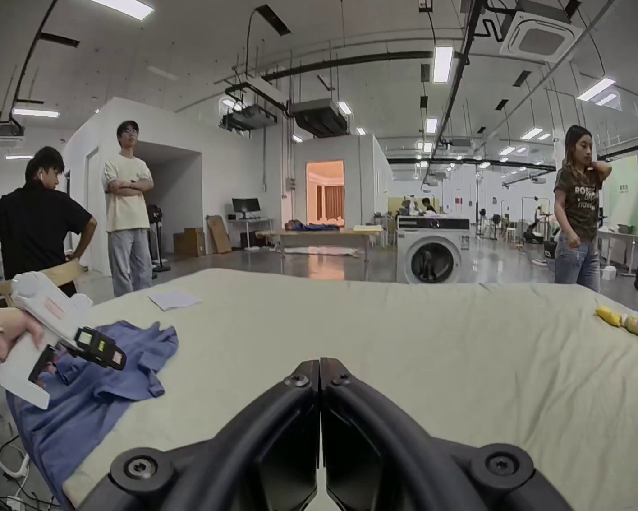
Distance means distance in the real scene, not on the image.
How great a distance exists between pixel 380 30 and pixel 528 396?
22.587ft

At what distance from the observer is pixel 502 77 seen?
5.301 m

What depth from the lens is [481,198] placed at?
7145 mm

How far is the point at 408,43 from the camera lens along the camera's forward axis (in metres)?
4.665

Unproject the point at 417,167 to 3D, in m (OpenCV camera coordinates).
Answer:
(3.251, -2.900, 7.770)

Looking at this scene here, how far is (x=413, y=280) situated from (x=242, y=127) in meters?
6.421

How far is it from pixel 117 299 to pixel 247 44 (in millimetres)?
6538

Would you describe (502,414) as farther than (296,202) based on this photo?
No

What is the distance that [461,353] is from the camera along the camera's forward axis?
0.490 m

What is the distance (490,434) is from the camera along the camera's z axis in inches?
10.28

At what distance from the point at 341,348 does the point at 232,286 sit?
0.639 meters

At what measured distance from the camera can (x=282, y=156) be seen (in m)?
6.685

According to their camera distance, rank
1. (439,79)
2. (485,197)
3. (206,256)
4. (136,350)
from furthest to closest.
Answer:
(485,197) → (206,256) → (439,79) → (136,350)

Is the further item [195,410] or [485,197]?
[485,197]

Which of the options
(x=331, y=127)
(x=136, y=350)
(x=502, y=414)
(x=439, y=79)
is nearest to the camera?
(x=502, y=414)

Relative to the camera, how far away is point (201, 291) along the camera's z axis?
0.970m

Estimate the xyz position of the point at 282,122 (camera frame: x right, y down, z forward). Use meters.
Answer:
(-1.036, -3.707, 6.515)

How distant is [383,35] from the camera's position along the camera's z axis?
14.755 ft

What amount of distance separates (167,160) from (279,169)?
2.960 m

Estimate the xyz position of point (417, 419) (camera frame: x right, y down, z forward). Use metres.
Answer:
(0.152, 0.256, 0.330)

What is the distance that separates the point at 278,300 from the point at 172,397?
1.821ft

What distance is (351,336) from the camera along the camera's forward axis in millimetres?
619

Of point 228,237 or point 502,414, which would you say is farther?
point 228,237
